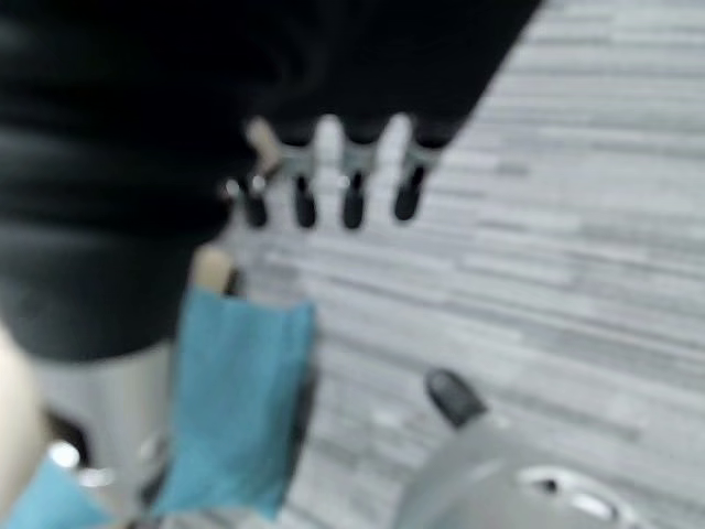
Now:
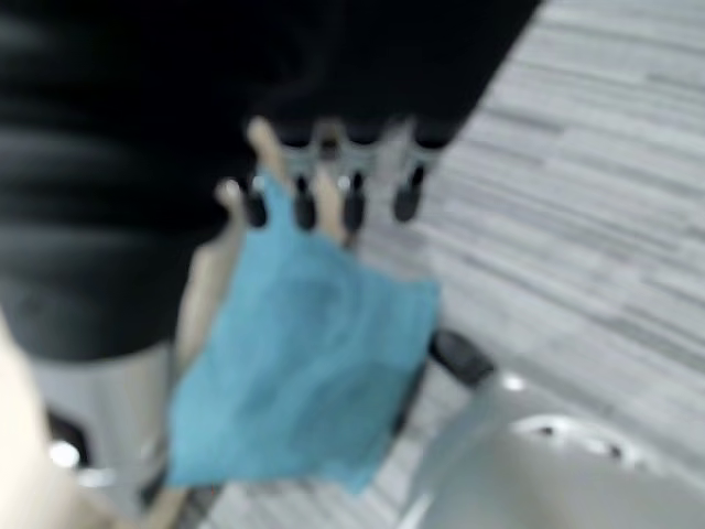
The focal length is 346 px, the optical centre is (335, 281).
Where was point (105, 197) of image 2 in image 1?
on the gripper
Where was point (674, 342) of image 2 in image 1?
[487, 308]
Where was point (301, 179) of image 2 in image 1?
on the gripper
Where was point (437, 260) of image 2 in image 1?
[310, 289]
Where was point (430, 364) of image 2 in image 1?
[317, 378]
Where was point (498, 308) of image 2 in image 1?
[361, 315]
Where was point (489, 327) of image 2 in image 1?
[357, 334]
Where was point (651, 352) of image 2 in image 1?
[473, 320]
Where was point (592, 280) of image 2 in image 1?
[421, 276]
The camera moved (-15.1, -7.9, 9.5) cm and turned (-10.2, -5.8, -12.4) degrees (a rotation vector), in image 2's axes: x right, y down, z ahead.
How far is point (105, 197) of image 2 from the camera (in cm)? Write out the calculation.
Same point in image 1: it moves with the camera, so can't triangulate
Estimated depth ≈ 6.4 cm
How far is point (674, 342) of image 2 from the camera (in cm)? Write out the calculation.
Same point in image 1: (487, 308)
Lens distortion: small
Corrected for the turn = (487, 308) rotated by (10.2, 5.8, 12.4) degrees = (526, 284)
Shift in x = 526 - 674 = -148 px
Pixels from centre = 526 - 335 = 191 px
Depth = (focal length · move right - pixels from centre · move ahead) / shift = (346 · (-15.1) - 191 · 9.5) / (-148) = (-5224.6 - 1814.5) / (-148) = -7039.1 / (-148) = 47.6 cm
